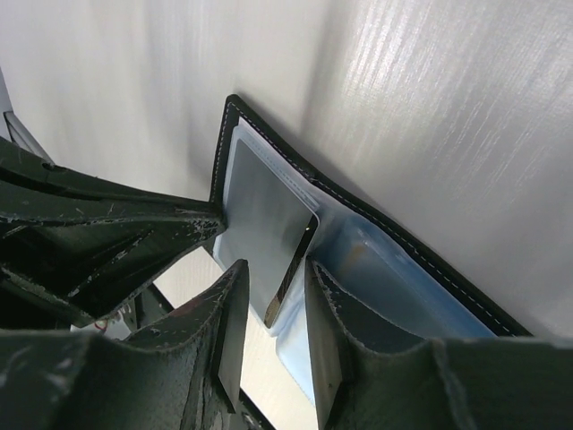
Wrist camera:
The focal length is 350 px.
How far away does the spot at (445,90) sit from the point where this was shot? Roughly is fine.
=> It's about 4 in away.
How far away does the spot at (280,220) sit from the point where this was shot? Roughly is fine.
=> It's about 6 in away.
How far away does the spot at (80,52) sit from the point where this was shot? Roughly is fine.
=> It's about 10 in away.
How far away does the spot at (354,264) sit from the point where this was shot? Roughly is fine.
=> It's about 5 in away.
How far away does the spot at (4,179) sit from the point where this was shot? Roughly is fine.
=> It's about 5 in away.
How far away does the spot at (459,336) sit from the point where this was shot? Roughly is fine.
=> It's about 4 in away.
